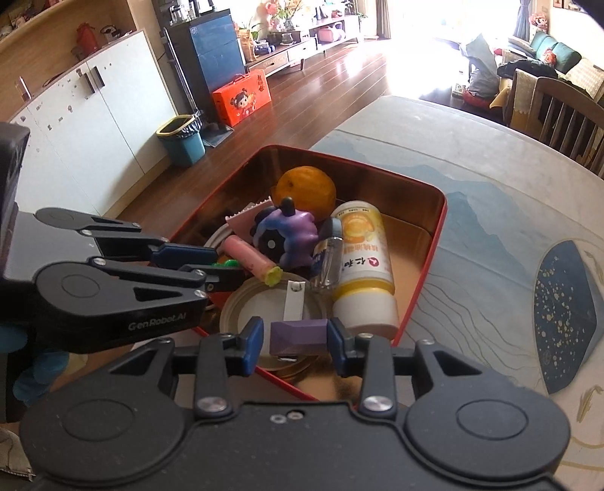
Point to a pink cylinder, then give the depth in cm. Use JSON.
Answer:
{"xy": [249, 257], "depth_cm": 20.8}

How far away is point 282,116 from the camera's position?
1.93 metres

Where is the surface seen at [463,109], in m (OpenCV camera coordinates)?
(1.400, -1.240, 1.806)

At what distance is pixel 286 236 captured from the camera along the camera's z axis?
0.655 ft

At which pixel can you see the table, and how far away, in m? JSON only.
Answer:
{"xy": [491, 196], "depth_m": 0.268}

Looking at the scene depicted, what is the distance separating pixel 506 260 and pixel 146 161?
6.272 ft

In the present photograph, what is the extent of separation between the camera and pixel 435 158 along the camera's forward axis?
12.45 inches

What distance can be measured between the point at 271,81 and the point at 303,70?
0.44 m

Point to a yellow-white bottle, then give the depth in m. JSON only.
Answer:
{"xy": [364, 272], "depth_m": 0.178}

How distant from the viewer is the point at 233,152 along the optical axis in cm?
172.3

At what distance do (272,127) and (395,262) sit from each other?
1886 millimetres

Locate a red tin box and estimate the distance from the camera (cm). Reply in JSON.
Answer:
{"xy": [412, 255], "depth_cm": 23.5}

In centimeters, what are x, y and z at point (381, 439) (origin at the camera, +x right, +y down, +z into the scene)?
(1.8, 3.7, 4.7)

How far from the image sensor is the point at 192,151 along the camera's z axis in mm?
1635

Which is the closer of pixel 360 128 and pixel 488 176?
pixel 488 176

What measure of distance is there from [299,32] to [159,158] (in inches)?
78.12

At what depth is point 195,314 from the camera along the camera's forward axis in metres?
0.13

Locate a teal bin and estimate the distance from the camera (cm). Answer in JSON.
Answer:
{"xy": [183, 142], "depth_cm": 154.5}

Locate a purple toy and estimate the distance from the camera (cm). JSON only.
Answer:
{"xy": [287, 236], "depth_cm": 20.0}

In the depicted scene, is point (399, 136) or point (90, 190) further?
point (90, 190)

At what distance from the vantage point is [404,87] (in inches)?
82.42

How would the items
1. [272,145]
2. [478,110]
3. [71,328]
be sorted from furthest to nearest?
[478,110]
[272,145]
[71,328]

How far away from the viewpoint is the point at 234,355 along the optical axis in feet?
0.31
